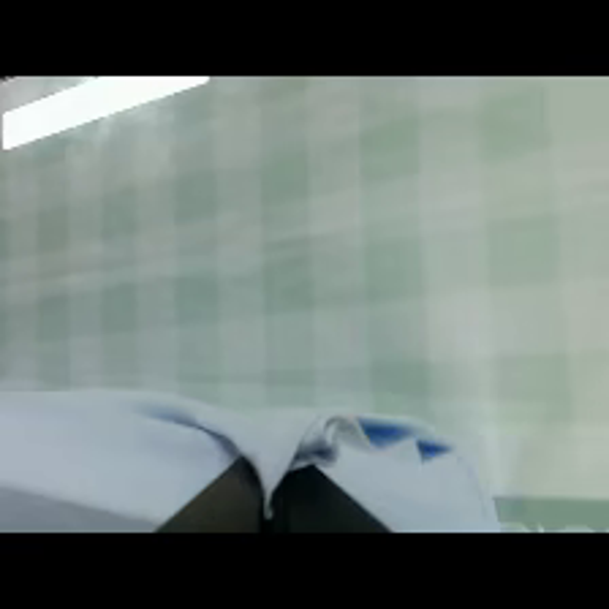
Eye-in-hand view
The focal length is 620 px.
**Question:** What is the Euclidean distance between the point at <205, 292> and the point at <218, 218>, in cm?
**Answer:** Just about 5.9 centimetres.

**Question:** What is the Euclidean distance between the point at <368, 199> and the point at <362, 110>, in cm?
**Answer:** Just about 6.5 centimetres.

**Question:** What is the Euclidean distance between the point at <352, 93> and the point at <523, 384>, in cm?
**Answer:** Just about 23.4 centimetres.

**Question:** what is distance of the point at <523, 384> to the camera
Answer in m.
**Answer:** I'd estimate 0.373 metres.

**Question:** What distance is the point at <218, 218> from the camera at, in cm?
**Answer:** About 49.3 centimetres from the camera.

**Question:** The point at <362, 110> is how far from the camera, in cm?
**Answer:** 44.1 centimetres or so.

